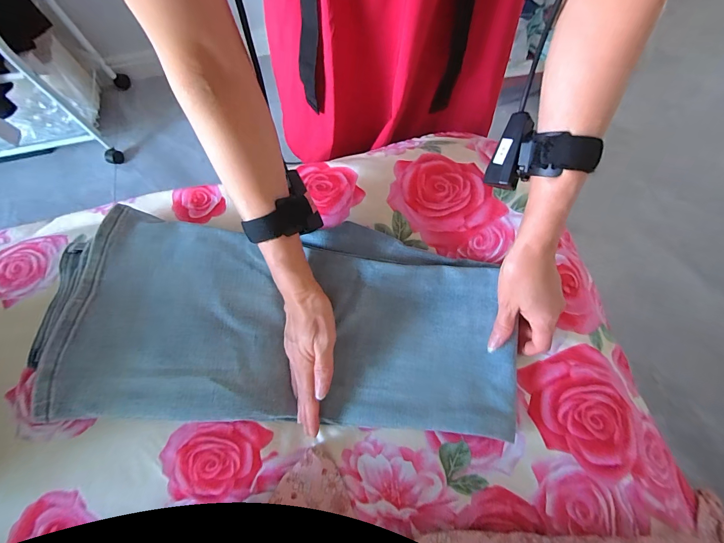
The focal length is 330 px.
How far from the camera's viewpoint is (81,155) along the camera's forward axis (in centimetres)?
104.4

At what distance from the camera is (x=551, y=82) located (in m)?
0.270

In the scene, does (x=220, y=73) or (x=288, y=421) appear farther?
(x=288, y=421)

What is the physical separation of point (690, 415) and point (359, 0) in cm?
115.8

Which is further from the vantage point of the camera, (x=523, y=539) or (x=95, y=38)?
(x=95, y=38)

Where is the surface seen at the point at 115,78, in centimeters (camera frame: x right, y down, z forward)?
(-84.2, -66.1, 111.5)

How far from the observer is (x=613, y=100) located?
253mm

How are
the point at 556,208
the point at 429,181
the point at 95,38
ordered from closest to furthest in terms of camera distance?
the point at 556,208
the point at 429,181
the point at 95,38

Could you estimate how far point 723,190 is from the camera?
1164 mm

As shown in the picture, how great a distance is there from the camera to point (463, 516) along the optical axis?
329mm

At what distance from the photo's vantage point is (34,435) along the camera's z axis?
13.83 inches

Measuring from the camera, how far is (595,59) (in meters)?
0.249

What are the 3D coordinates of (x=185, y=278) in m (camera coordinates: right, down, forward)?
(-0.204, 0.008, 0.377)

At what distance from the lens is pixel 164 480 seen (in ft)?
1.127

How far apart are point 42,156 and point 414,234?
4.244ft

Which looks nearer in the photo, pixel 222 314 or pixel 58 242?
pixel 222 314

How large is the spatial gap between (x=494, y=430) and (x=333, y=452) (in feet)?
0.561

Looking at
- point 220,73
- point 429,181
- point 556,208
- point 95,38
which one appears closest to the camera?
point 220,73

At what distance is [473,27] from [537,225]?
0.299m

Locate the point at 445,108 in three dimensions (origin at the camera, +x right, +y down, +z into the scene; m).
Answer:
(0.133, -0.260, 0.521)

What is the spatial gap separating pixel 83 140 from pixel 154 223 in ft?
3.253

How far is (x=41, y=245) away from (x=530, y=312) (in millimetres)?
595

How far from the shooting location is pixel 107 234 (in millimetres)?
376
